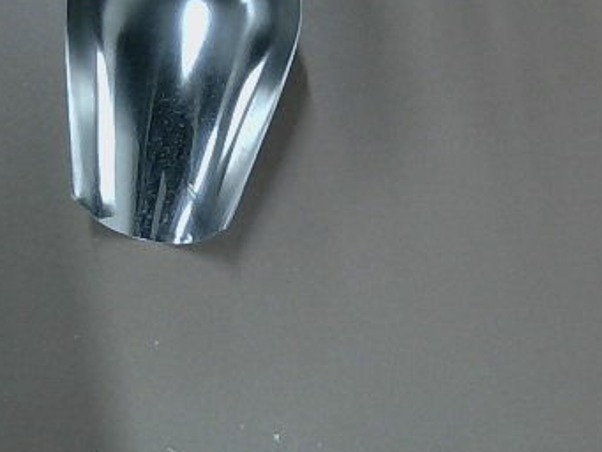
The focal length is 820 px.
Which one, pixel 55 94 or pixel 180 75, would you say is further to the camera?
pixel 55 94

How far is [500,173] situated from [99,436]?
0.217 m

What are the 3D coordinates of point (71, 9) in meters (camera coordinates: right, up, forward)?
(-0.095, 0.090, 0.334)

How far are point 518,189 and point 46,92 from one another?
21.8 cm

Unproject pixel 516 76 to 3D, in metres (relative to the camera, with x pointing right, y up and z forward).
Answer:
(0.097, 0.068, 0.380)

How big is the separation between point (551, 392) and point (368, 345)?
86 millimetres

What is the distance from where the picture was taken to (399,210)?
14.72 inches

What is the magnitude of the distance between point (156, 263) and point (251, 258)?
43 millimetres

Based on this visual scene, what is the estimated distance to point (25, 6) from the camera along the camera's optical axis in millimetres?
362

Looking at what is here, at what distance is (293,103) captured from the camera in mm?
372

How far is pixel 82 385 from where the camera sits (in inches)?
14.20

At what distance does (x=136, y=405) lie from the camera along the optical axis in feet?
1.190

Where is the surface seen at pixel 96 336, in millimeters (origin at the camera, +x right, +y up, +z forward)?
(-92, -50, 362)

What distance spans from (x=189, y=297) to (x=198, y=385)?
0.040 metres

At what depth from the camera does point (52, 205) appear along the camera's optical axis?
361mm

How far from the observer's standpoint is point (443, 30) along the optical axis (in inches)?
14.85

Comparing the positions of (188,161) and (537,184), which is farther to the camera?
(537,184)

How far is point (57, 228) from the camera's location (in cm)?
36.1

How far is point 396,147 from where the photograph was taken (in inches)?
14.74

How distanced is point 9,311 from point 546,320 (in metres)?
0.243
